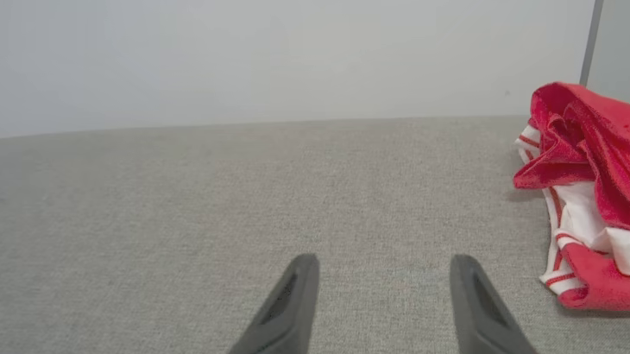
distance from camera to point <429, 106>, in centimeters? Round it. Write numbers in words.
Sixty-four centimetres.
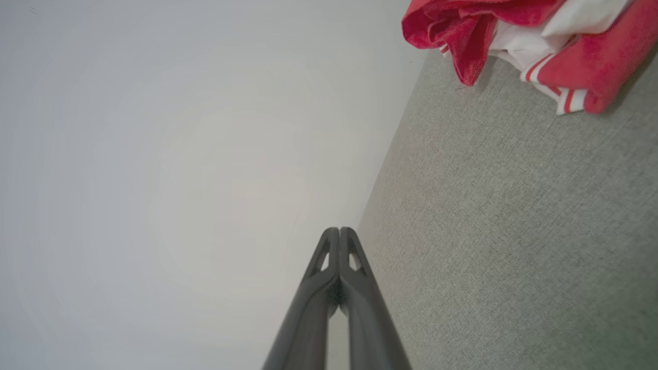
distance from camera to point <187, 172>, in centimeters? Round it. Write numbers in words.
Fifty-seven centimetres.
